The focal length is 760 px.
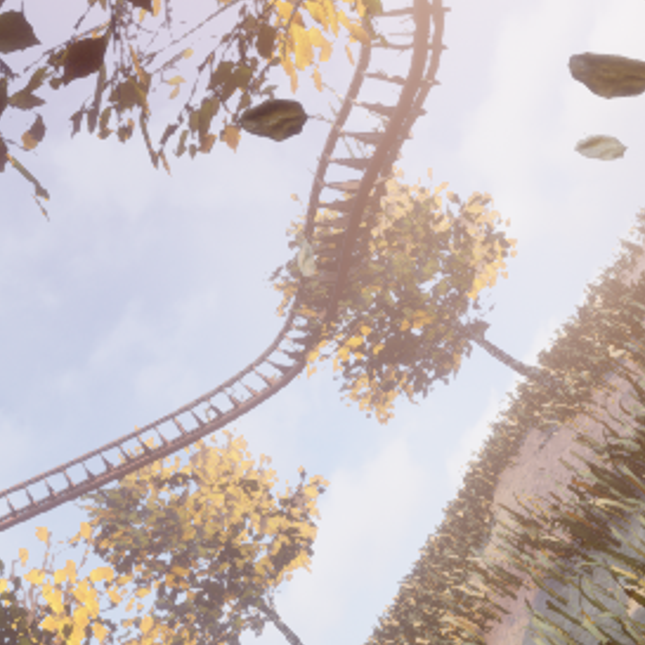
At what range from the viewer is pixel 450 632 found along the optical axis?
19.9 m

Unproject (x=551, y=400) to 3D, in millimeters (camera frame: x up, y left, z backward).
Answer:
(-2673, -7419, -27117)

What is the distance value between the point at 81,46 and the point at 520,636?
47.5ft

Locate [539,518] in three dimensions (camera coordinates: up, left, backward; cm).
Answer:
(-490, -516, -1981)

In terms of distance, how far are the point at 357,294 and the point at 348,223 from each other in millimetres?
3894

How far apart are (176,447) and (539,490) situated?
15408 mm

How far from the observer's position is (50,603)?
73.2 ft

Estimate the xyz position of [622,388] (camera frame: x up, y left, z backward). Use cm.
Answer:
(-177, -759, -2135)

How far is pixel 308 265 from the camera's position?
17.4ft

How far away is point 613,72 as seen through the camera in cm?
308

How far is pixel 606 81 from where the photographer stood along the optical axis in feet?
10.2

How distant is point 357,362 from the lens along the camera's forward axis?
90.2ft

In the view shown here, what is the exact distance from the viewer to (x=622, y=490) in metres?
13.9

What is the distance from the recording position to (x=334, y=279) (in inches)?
1064

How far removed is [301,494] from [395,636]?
25.1 ft

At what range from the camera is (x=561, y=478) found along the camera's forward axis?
21316mm
